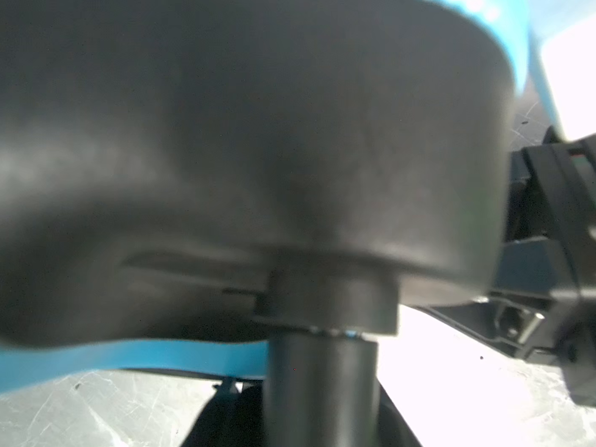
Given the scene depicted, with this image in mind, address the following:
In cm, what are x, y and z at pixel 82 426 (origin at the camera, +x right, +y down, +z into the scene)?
(-16.8, 14.8, 22.1)

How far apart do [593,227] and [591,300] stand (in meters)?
0.027

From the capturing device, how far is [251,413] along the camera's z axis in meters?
0.064

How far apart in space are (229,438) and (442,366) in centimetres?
24.7

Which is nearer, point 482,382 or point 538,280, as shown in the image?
point 538,280

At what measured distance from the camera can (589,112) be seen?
0.208 ft

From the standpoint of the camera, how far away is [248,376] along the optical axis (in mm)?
86

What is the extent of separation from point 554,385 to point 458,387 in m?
0.091

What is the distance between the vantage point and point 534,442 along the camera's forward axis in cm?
24.1

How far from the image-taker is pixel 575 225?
99 mm

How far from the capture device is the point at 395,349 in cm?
24.6

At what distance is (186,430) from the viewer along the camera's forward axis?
0.225m

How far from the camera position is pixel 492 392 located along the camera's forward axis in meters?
0.246

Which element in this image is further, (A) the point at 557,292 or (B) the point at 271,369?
(A) the point at 557,292

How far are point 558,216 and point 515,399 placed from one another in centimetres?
22.9

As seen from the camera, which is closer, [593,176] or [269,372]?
[269,372]

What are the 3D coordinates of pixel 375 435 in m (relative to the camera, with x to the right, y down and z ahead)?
(0.015, 0.038, 0.054)
